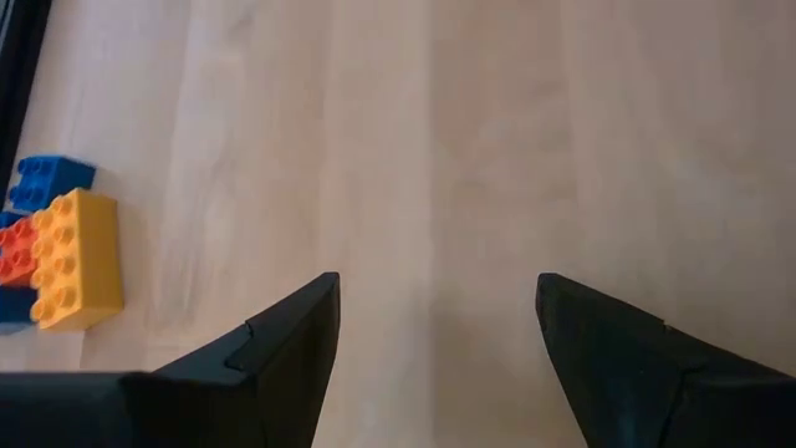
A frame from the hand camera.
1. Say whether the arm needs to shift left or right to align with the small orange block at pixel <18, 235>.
left
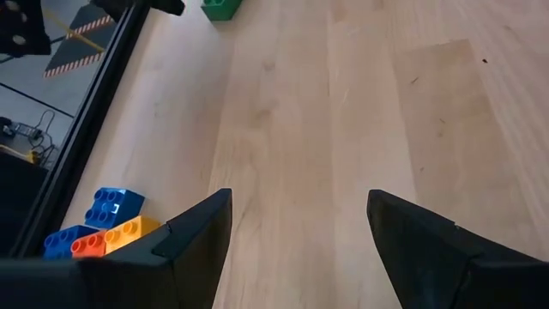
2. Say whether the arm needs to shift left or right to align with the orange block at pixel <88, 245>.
left
